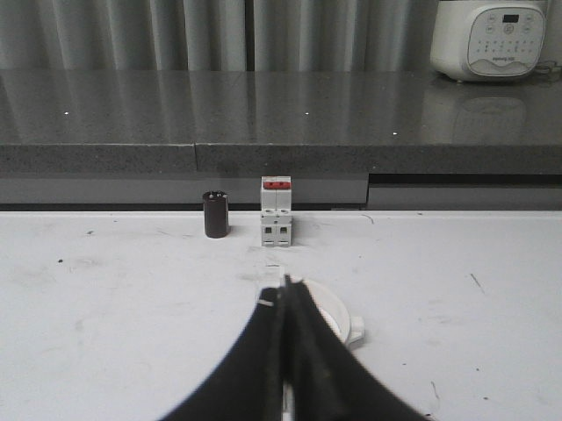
Tell me how far it is between the spot at pixel (68, 167) and the dark cylinder near (214, 214). Measure in cm. Return JSON. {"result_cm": 21.2}
Of the dark cylinder near (214, 214) and the spot at pixel (31, 396), which lies nearer to the camera? Return JSON. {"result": "spot at pixel (31, 396)"}
Need depth of the spot at pixel (48, 368) from the camera. Measure in cm. Return JSON. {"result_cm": 34.3}
Now determine: the spot at pixel (68, 167) or the spot at pixel (207, 270), which is farther from the camera? Return JSON. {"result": "spot at pixel (68, 167)"}
How far back from the lens is the spot at pixel (547, 294) (cm)? Return JSON. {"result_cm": 43.0}
the spot at pixel (304, 66) further than 60 centimetres from cam
Return JSON. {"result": true}
Camera-to-spot at pixel (399, 356) range (cm)? Return JSON. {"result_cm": 35.4}
I need the actual distance from the spot at pixel (207, 270) to the spot at pixel (31, 396), not the on-screen one. Measure in cm. Return JSON. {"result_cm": 19.3}
